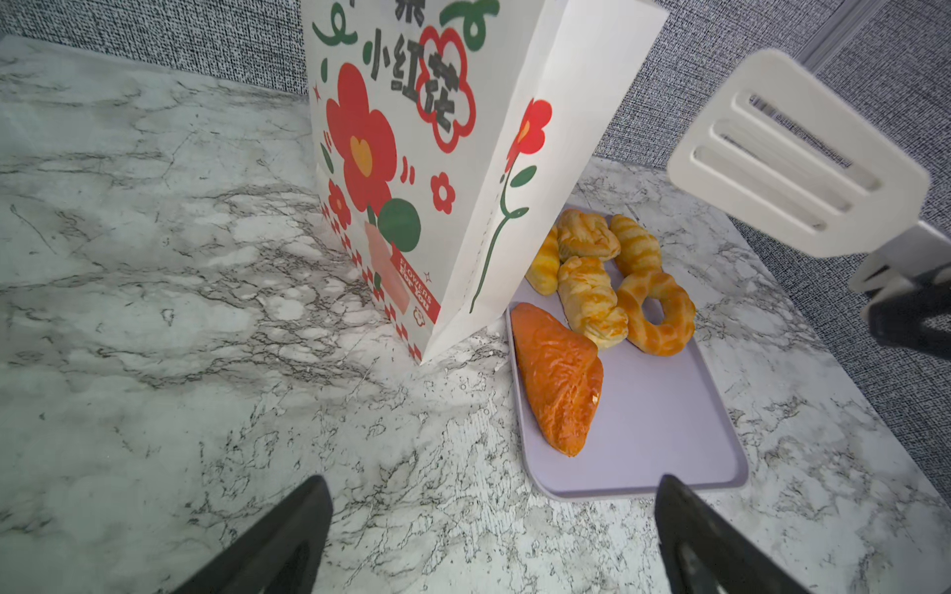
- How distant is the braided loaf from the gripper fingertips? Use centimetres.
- ~30.7 centimeters
